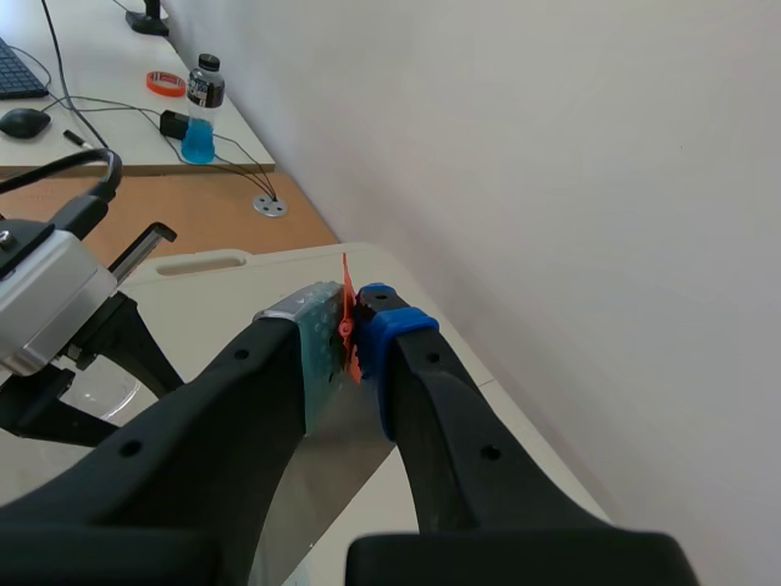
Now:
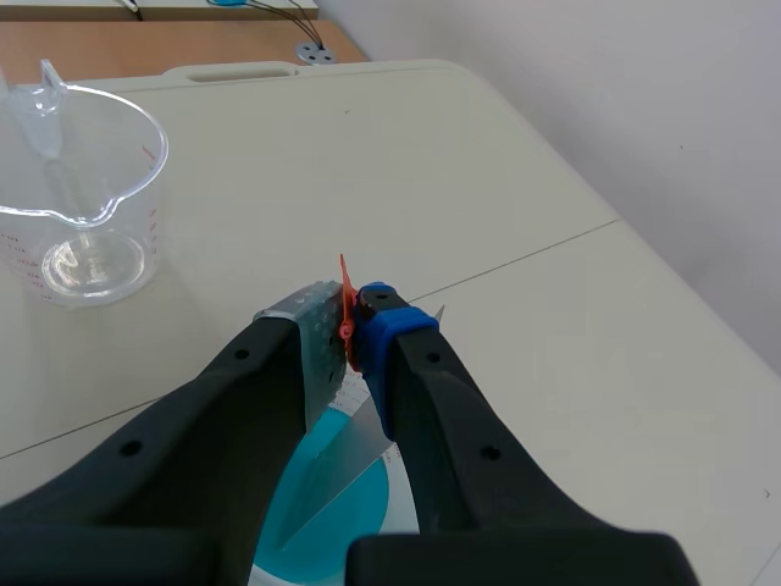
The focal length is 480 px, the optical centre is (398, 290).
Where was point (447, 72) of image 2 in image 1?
[367, 253]
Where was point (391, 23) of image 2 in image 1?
[334, 185]
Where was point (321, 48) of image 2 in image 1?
[274, 199]
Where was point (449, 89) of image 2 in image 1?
[368, 269]
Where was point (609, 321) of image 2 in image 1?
hidden
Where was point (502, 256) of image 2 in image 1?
hidden
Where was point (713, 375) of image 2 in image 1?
hidden
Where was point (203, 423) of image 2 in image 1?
on the gripper
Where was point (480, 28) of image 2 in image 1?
[402, 202]
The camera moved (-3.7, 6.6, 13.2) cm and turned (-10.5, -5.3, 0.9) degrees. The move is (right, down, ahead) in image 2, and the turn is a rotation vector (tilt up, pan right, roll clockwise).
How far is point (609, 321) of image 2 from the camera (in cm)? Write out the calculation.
Same point in image 1: hidden, so can't triangulate
Depth ≈ 37.2 cm
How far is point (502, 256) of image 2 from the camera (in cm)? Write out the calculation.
Same point in image 1: hidden, so can't triangulate
Depth ≈ 37.9 cm
